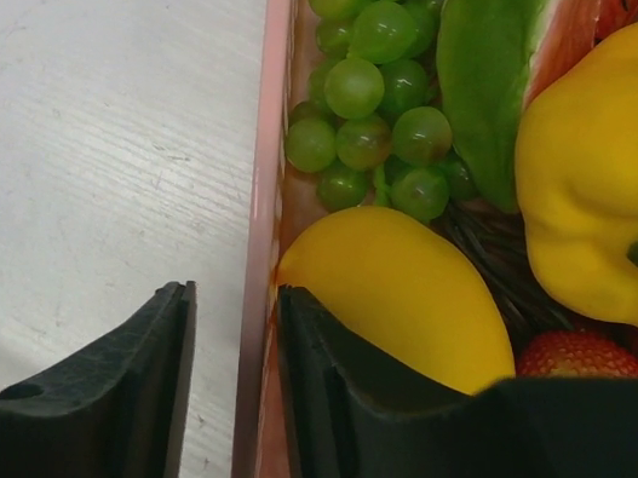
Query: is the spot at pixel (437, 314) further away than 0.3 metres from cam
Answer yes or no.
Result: no
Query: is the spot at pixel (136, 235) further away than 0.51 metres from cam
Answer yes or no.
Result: no
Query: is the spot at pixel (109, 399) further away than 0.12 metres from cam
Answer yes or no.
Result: no
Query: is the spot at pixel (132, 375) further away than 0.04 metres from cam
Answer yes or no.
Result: yes
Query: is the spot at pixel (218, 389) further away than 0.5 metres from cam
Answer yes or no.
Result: no
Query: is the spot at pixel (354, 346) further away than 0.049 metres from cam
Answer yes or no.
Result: yes
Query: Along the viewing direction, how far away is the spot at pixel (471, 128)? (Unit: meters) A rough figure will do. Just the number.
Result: 0.16
